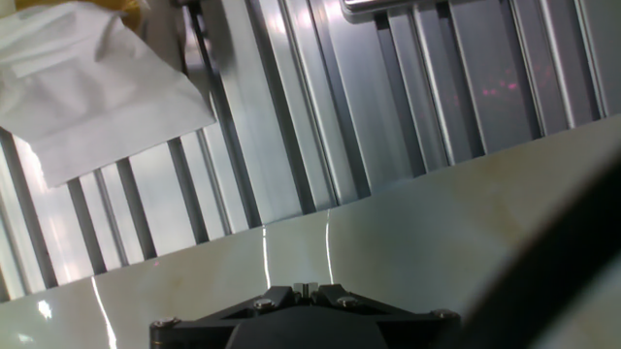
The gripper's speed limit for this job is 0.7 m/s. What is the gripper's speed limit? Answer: 0.7 m/s.
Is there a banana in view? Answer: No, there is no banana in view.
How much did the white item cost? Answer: Can't tell from the photo.
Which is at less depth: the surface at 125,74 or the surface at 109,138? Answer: The surface at 125,74 is closest.
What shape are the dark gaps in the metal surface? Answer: Long, straight and narrow.
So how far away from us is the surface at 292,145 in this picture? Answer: The surface at 292,145 sits about 0.303m away.
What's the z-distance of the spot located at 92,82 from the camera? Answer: I'd estimate 0.274m.
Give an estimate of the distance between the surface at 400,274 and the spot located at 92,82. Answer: They're about 0.235m apart.
